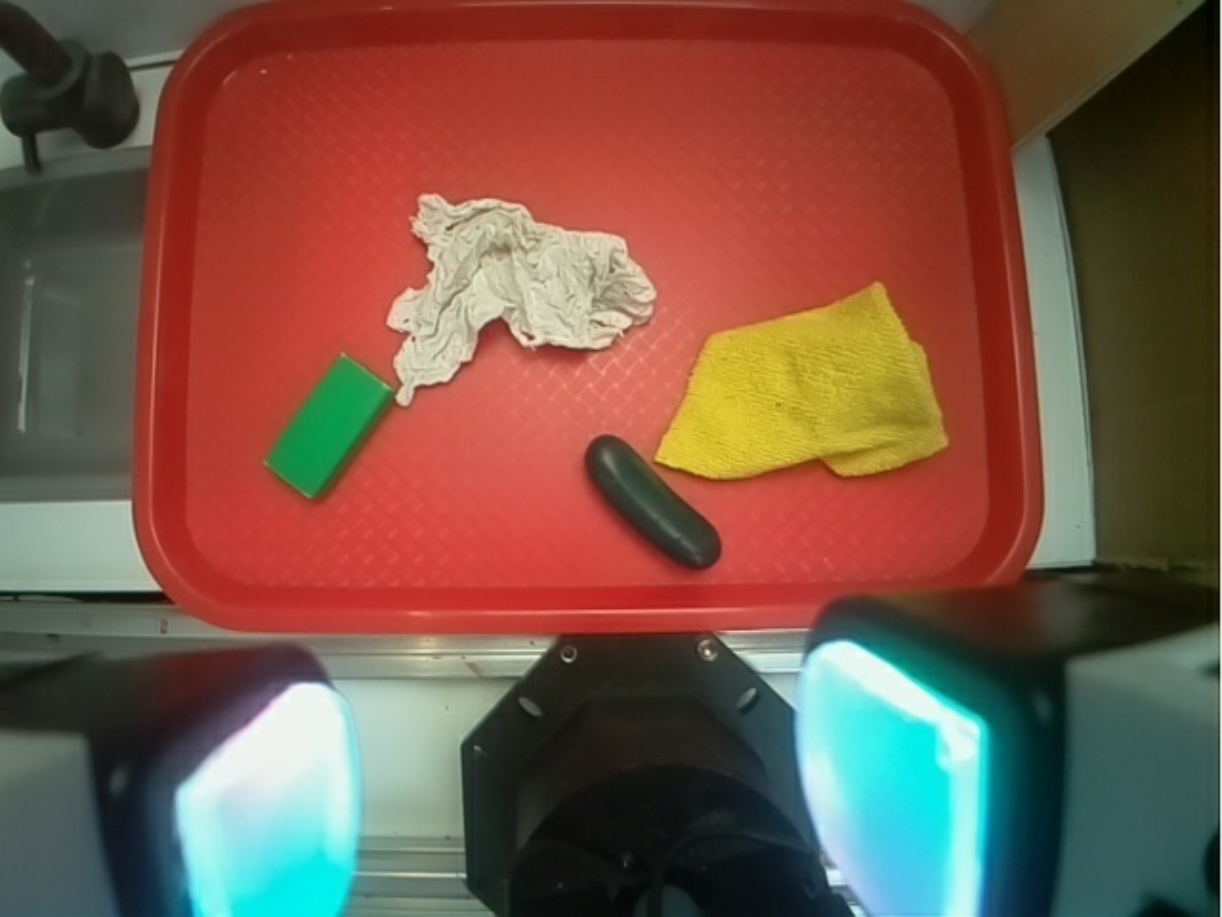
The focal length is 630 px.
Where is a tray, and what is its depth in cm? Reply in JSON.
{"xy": [573, 581], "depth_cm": 27.5}
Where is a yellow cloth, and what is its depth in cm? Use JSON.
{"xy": [808, 390], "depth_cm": 26.1}
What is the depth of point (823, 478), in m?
0.281
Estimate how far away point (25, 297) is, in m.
0.286
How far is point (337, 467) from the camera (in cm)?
26.7
